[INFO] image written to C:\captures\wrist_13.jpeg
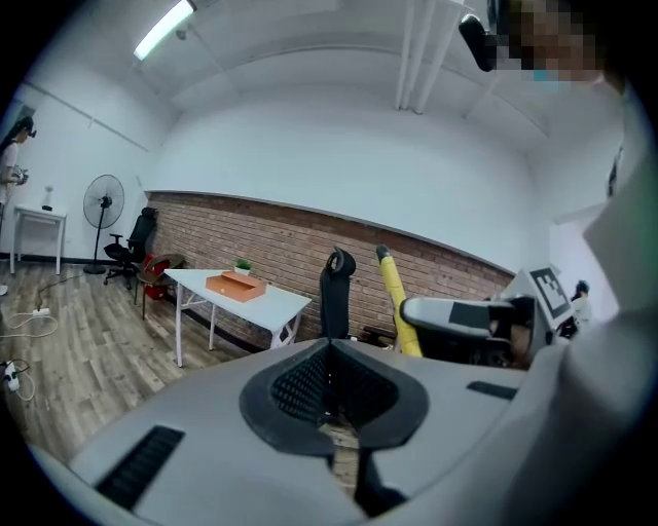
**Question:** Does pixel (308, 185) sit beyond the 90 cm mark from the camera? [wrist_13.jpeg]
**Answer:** yes

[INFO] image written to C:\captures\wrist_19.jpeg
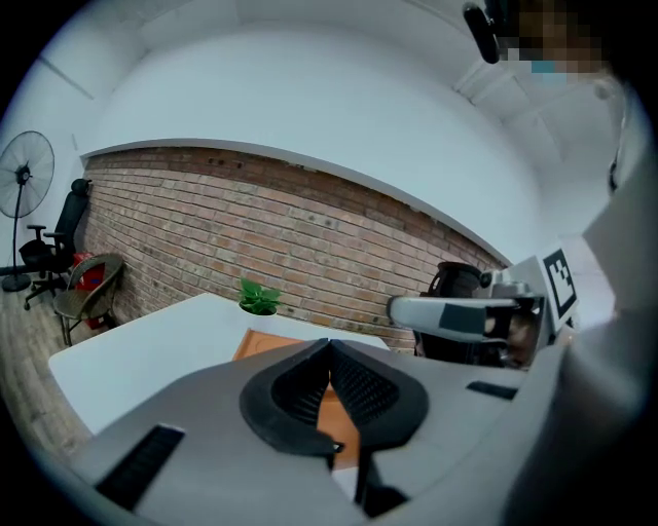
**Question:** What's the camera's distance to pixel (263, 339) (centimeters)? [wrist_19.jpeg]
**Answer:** That's 31.1 cm.

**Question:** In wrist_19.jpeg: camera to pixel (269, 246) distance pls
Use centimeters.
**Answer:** Somewhere near 72.0 cm.

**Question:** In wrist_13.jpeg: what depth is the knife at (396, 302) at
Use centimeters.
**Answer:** Roughly 14.6 cm from the viewpoint.

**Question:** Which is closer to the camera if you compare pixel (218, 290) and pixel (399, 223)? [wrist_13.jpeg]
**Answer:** Pixel (218, 290) is closest.

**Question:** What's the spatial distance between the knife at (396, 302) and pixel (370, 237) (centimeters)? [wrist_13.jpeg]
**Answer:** I'd say 118.9 cm.

